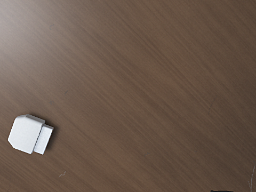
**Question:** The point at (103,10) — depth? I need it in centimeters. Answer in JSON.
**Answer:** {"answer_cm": 19.5}

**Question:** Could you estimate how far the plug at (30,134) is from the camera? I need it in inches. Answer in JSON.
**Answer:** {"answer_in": 8.1}

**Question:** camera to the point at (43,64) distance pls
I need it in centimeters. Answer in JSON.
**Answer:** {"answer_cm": 20.4}

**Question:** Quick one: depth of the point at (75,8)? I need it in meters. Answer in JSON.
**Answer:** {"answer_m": 0.195}

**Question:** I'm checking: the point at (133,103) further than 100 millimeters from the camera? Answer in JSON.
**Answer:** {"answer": true}

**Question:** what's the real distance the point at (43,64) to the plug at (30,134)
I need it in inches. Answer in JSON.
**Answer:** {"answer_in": 2.0}

